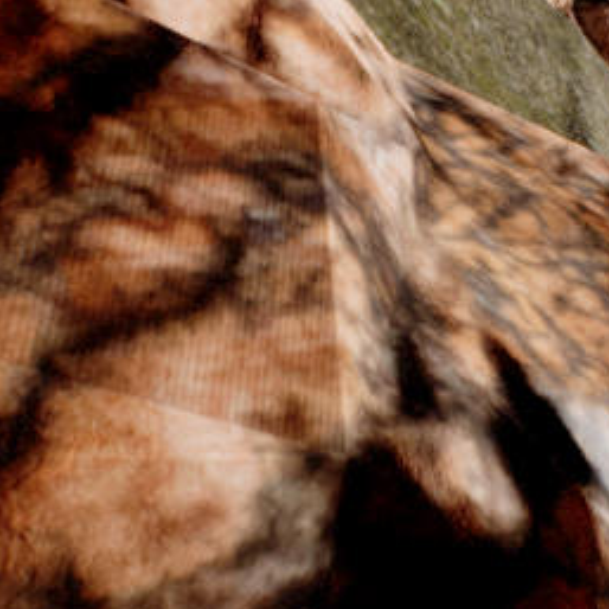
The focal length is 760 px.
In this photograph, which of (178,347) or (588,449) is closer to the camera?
(178,347)

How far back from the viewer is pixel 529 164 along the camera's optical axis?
241 inches

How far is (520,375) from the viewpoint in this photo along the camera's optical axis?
13.8 feet

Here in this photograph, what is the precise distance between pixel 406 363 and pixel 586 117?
40.7 meters

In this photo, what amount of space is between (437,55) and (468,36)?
6.21 meters

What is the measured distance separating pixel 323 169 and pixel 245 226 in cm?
49

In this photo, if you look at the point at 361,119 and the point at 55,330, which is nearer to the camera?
the point at 55,330

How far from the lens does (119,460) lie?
304cm

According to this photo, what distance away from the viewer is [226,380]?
333 centimetres

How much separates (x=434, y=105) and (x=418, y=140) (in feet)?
4.11

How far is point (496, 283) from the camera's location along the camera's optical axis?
4.73m

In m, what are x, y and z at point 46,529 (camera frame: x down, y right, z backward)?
(0.74, -0.83, -2.94)

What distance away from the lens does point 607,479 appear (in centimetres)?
404

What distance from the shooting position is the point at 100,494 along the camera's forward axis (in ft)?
9.86

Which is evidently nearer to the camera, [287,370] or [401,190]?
[287,370]

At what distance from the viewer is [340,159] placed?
3.87 meters

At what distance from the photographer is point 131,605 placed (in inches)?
119

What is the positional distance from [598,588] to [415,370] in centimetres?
134

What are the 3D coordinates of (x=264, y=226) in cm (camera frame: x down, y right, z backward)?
(-37, -16, -356)

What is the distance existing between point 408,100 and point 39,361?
13.2 feet

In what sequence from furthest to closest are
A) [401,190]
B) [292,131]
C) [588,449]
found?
[401,190], [588,449], [292,131]

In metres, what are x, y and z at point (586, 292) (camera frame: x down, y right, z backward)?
(-0.08, 1.99, -5.08)

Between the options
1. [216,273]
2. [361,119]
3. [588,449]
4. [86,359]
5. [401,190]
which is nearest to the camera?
[86,359]
